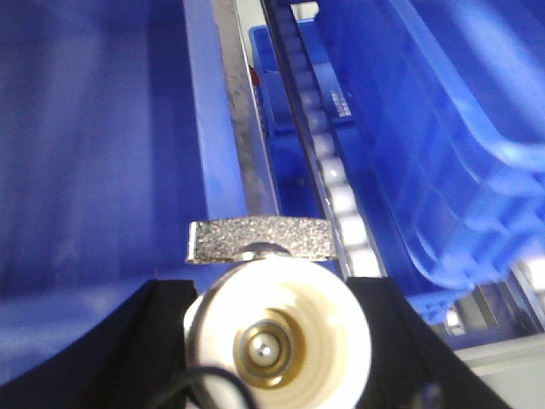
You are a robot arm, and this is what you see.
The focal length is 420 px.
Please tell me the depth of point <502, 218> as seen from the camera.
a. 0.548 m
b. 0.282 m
b
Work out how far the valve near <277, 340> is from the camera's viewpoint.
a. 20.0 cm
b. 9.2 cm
b
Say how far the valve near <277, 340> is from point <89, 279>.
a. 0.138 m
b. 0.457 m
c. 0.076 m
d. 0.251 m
d
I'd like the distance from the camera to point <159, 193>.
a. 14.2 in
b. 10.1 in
a
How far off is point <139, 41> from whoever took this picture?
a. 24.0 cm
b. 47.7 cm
b
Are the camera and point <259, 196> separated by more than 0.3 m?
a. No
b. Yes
b
